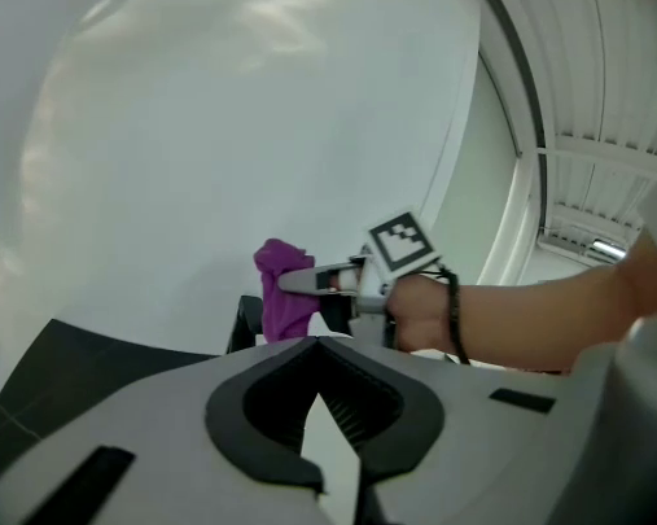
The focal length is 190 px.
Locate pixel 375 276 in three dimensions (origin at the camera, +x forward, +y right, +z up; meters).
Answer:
(0.195, 0.047, -0.015)

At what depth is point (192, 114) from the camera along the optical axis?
213 mm

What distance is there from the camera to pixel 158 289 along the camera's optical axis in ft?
0.956

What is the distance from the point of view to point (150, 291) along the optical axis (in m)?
0.284

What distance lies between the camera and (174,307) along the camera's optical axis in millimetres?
319

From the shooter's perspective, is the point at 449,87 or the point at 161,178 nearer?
the point at 161,178

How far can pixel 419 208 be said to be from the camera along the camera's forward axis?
54.5 cm

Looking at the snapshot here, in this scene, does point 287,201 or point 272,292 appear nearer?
point 272,292

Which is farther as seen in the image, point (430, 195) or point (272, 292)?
point (430, 195)

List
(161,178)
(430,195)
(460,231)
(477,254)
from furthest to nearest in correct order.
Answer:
(477,254)
(460,231)
(430,195)
(161,178)

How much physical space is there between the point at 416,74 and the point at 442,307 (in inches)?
23.14

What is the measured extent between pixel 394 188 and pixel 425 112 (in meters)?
0.253

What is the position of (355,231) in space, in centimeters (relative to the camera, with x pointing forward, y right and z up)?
(45.7, 6.5, 7.3)

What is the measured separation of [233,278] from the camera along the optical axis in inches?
14.05

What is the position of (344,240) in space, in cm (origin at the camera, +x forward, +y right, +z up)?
(45.0, 3.6, 5.1)

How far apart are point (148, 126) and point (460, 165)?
49.00 inches

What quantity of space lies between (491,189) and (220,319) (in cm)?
186.6

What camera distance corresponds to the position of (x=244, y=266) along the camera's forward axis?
1.176 ft

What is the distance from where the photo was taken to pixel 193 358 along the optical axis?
0.370 m

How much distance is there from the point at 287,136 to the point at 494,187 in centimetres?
174.9

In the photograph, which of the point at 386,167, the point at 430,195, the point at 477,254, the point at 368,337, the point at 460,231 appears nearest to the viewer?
the point at 368,337

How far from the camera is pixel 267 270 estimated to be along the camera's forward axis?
0.802ft

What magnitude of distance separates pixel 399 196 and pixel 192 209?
47.6cm
